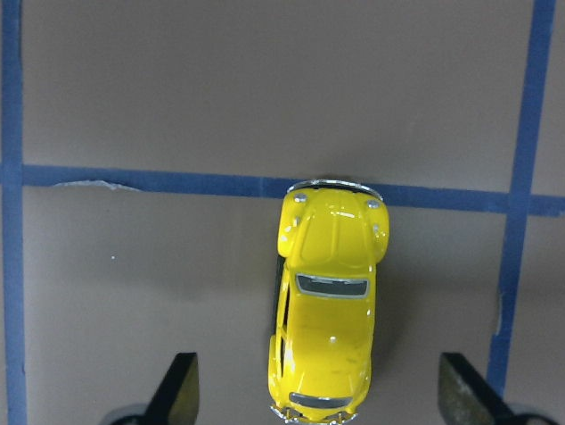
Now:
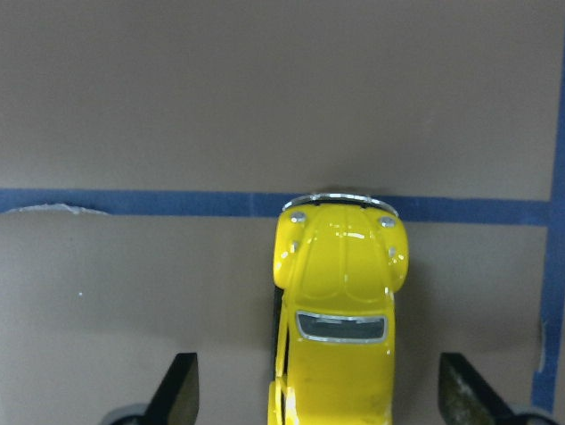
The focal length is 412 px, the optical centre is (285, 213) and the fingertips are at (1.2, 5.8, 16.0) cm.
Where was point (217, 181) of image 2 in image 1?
[234, 166]
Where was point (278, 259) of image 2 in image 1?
[282, 231]
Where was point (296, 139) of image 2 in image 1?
[300, 133]
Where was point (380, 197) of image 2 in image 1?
[369, 185]
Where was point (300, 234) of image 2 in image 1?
[302, 212]
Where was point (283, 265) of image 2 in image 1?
[286, 237]
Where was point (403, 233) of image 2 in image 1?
[385, 214]
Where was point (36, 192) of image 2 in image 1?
[80, 170]
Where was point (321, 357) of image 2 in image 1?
[315, 308]
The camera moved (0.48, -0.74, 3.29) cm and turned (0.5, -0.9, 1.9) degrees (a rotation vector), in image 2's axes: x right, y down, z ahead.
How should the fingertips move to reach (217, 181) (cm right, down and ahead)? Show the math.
In image 1: (234, 166)
Lens distortion: small
Without the rotation = (234, 166) rotated by (-0.5, 0.9, -1.9) degrees = (239, 171)
Shift in x = 239 − 217 = 22 px
Pixels from centre = 239 − 285 = -46 px
Depth = (focal length × move right − pixels from centre × move ahead) / shift = (412 × 0.48 − (-46) × 3.29) / 22 = (197.76 − (-151.34)) / 22 = 349.1 / 22 = 15.9 cm
Right of the camera = (x − centre x) × depth / focal length = (217 − 285) × 15.9 / 412 = -2.6 cm
Down from the camera = (y − centre y) × depth / focal length = (181 − 213) × 15.9 / 412 = -1.2 cm
From the fingertips = (right, down, depth) − fingertips = (-2.6, -1.2, 15.9) − (1.2, 5.8, 16.0) = (-3.8, -7.0, -0.1) cm
Between the fingers? no
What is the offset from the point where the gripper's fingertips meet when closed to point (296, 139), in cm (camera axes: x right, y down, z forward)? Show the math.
In image 1: (300, 133)
Lens distortion: small
Without the rotation = (300, 133) rotated by (-0.5, 0.9, -1.9) degrees = (304, 136)
Shift in x = 304 − 296 = 8 px, too small to triangulate
Depth by eye ≈ 16.6 cm
Right of the camera = (x − centre x) × depth / focal length = (296 − 285) × 16.6 / 412 = 0.4 cm
Down from the camera = (y − centre y) × depth / focal length = (139 − 213) × 16.6 / 412 = -3.0 cm
From the fingertips = (right, down, depth) − fingertips = (0.4, -3.0, 16.6) − (1.2, 5.8, 16.0) = (-0.8, -8.8, 0.6) cm
Between the fingers? no
